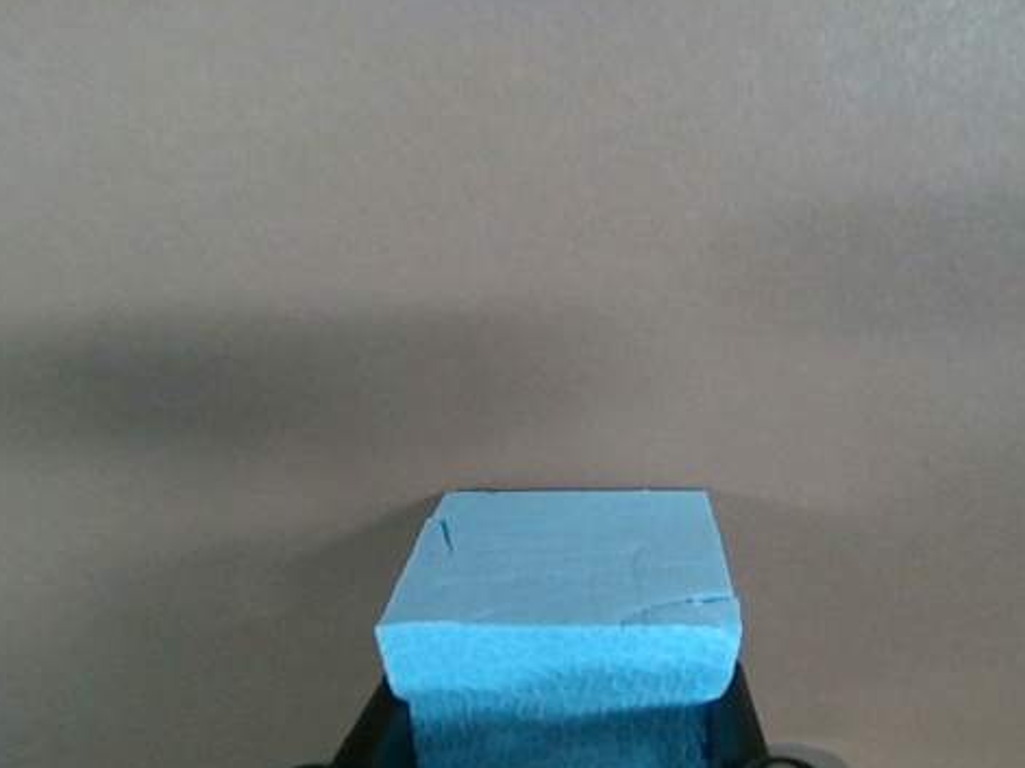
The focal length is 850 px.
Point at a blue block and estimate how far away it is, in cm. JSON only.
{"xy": [560, 632], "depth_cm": 13.5}
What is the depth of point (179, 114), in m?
0.175
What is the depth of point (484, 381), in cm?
18.7
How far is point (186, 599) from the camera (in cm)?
20.0
